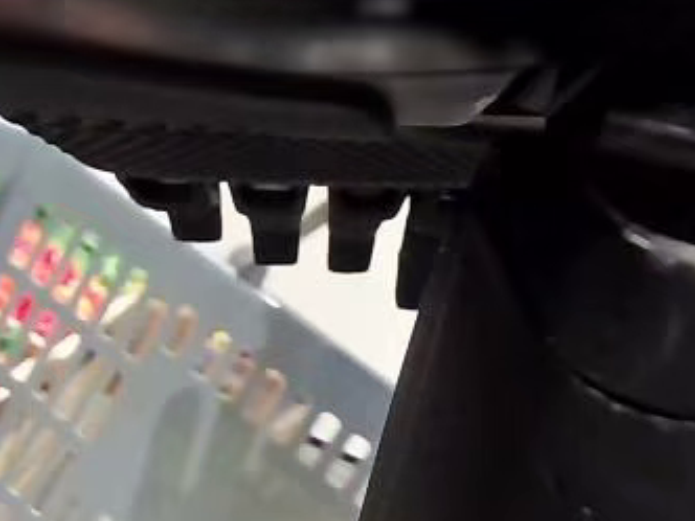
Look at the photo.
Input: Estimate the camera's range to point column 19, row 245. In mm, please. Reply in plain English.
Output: Along the camera's viewing axis, point column 19, row 245 is 274mm out.
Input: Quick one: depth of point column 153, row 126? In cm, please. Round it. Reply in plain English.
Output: Along the camera's viewing axis, point column 153, row 126 is 7cm out.
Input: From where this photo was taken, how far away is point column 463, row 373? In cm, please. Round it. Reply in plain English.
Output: Relative to the camera, point column 463, row 373 sits at a depth of 6cm.
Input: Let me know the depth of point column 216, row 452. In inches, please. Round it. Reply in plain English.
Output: Point column 216, row 452 is at a depth of 10in.
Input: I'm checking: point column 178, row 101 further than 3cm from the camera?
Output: Yes.
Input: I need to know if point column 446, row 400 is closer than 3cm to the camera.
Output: No.
